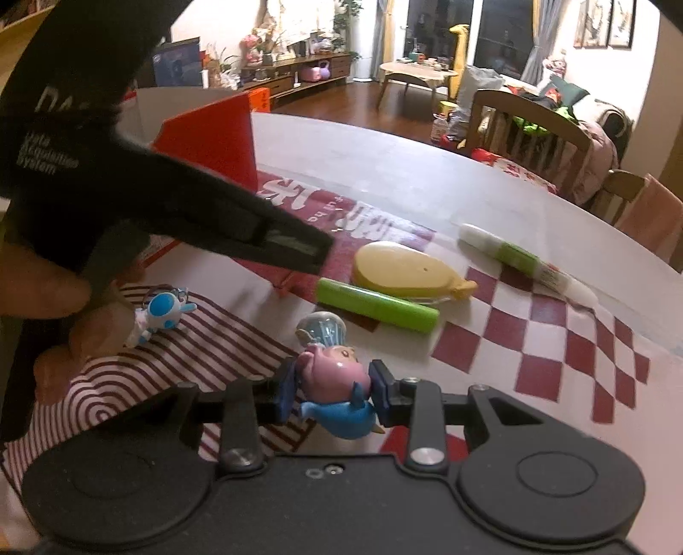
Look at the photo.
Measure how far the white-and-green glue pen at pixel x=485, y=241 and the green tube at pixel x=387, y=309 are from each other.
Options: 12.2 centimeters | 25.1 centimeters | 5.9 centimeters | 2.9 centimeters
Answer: 12.2 centimeters
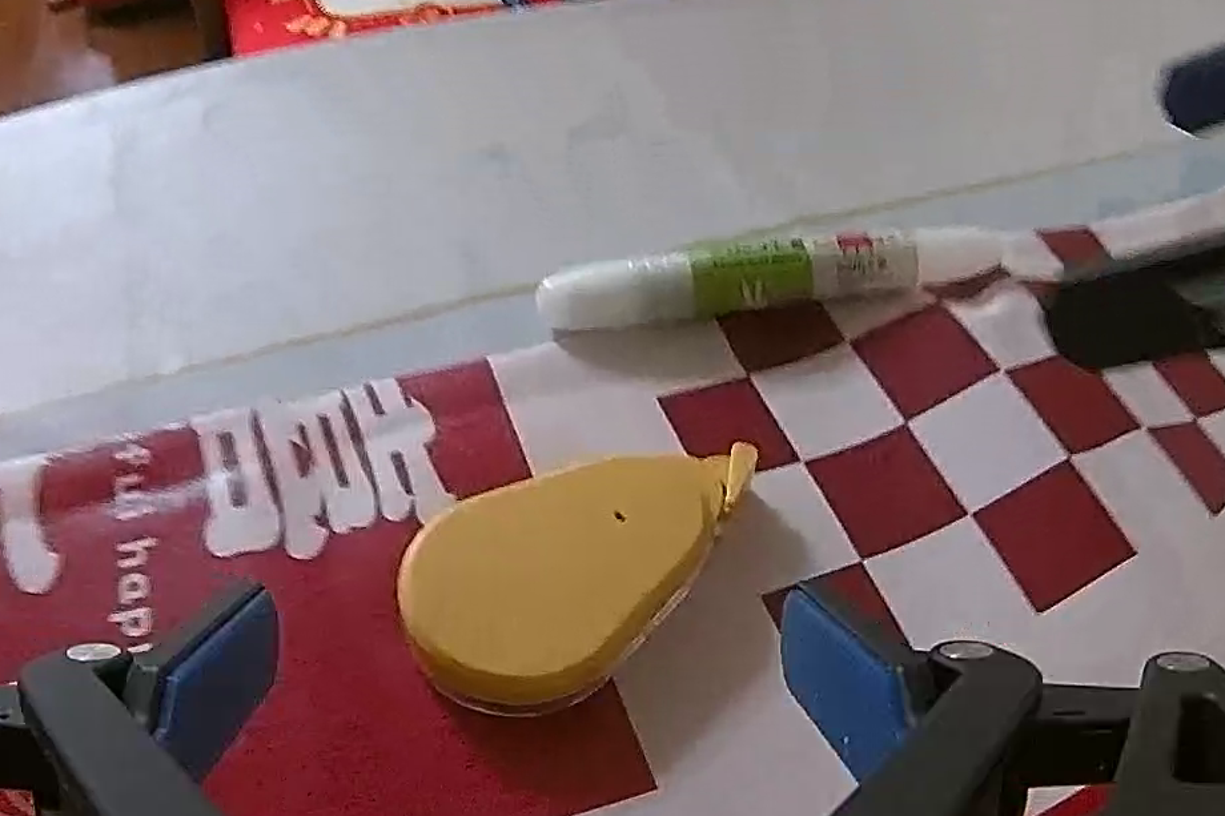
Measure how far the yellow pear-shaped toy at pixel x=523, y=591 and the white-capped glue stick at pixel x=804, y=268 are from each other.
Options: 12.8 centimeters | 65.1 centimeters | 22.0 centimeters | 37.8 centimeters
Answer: 12.8 centimeters
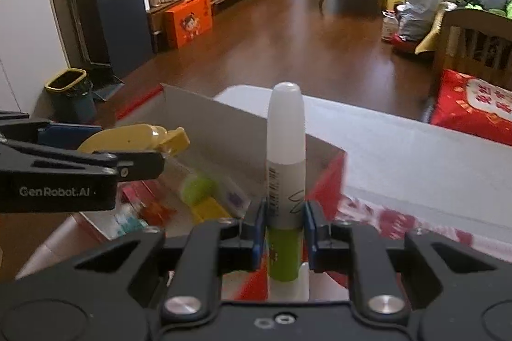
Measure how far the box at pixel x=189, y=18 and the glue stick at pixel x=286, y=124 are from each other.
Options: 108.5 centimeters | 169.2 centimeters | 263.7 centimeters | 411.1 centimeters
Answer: 263.7 centimeters
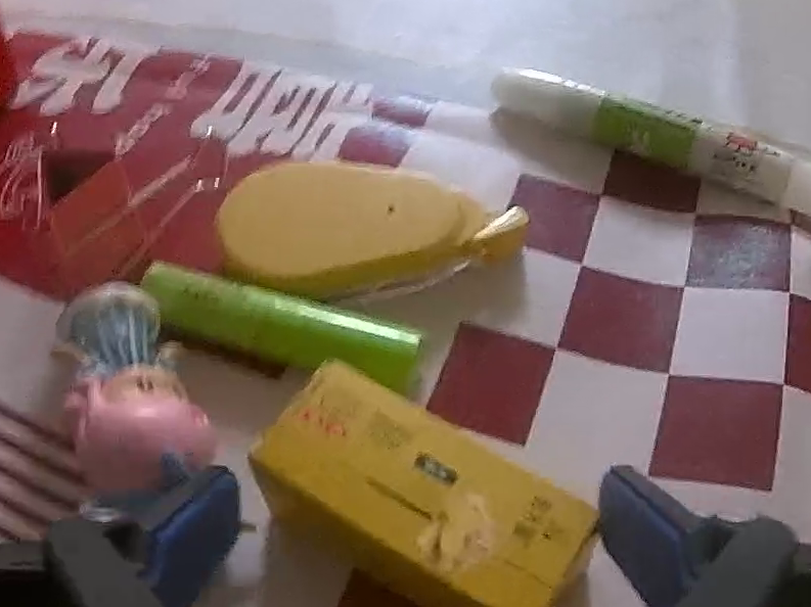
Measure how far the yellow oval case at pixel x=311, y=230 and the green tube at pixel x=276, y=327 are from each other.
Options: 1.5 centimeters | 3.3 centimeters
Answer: 3.3 centimeters
